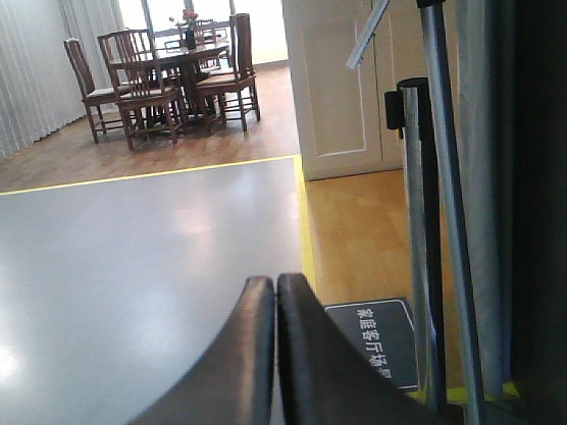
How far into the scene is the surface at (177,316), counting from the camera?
The surface at (177,316) sits about 1859 millimetres away.
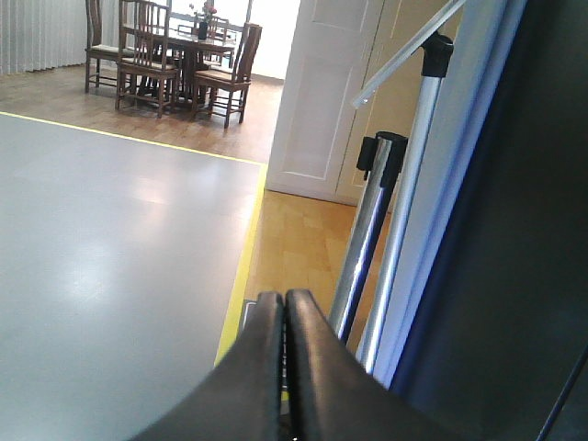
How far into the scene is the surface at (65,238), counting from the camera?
The surface at (65,238) sits about 1990 millimetres away.
